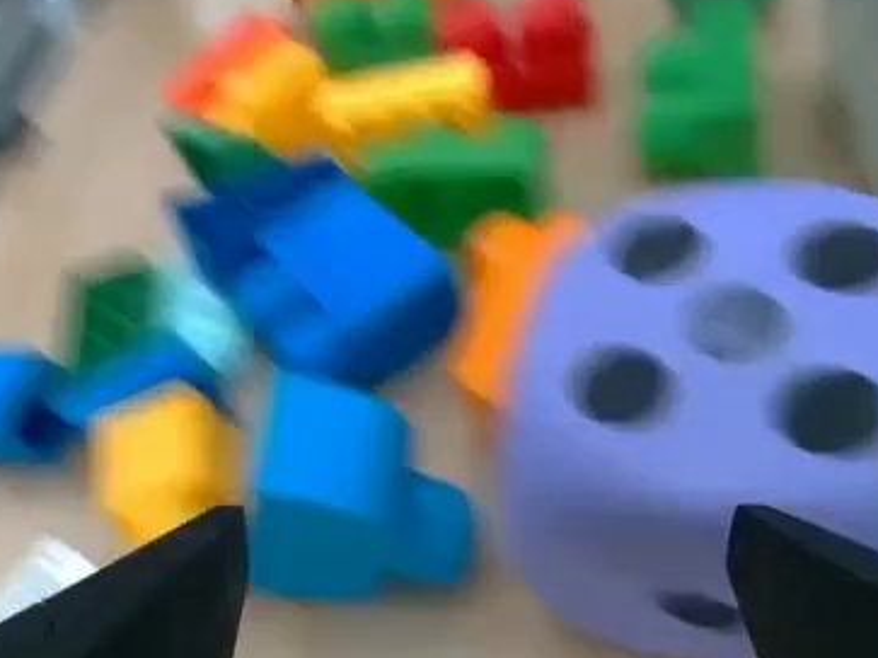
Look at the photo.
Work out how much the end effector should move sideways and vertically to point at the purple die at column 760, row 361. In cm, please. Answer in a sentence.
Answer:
To face the purple die head-on, the hand should translate 5 cm right and 2 cm up.
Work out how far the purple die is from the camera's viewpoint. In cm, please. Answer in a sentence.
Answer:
The range from the camera to the purple die is 13 cm.
